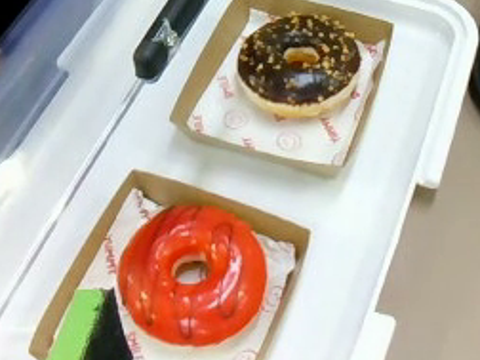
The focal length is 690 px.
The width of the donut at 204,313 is 90 mm.
